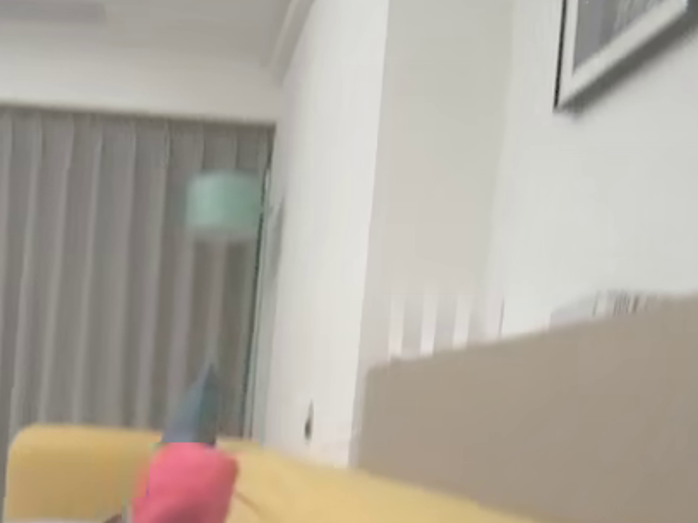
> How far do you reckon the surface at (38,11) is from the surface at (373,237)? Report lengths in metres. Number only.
2.420
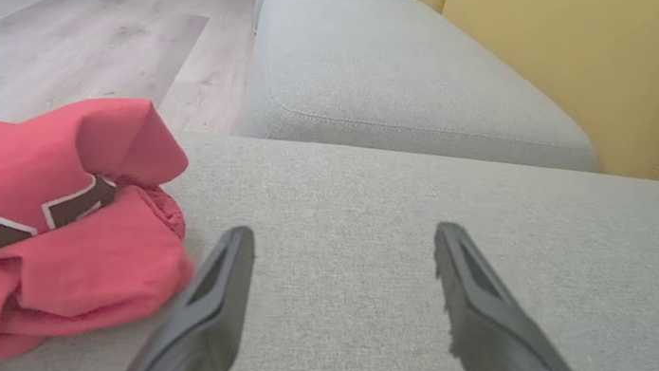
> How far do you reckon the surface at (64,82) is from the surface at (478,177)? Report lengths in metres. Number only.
1.359
